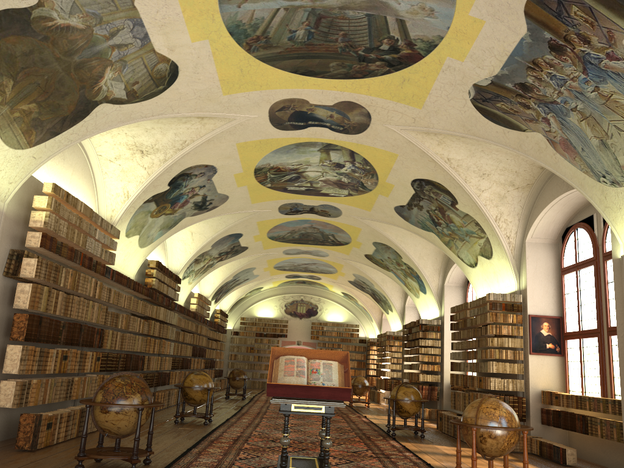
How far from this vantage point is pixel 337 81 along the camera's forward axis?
11217 millimetres

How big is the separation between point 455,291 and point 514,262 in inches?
299

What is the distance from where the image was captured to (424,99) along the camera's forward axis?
11.1 m

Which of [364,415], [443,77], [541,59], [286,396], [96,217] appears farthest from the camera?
[364,415]

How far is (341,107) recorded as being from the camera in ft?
40.3

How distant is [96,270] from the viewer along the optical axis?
1260 cm

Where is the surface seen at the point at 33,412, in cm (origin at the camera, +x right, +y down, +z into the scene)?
(-582, 350, 1131)

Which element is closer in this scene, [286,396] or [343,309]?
[286,396]

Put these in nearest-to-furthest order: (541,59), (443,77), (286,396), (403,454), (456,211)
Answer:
(286,396), (541,59), (443,77), (403,454), (456,211)

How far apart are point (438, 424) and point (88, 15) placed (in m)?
14.4

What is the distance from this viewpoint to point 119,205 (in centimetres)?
1407

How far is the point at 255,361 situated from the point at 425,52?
1212 inches

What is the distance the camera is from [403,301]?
97.3ft

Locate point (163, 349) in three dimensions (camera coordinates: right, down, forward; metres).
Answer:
(-5.33, 3.75, 19.34)

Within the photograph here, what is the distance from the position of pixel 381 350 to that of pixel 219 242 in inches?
508

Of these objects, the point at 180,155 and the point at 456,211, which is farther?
the point at 456,211

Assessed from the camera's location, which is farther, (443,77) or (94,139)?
(94,139)

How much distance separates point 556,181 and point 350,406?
15.9 meters

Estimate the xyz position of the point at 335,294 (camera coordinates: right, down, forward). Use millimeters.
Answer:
(1720, 3653, 39607)

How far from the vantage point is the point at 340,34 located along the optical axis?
31.6 feet

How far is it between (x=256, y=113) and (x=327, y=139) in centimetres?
229

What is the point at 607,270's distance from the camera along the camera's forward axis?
11.9 m

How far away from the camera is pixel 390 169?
1510cm
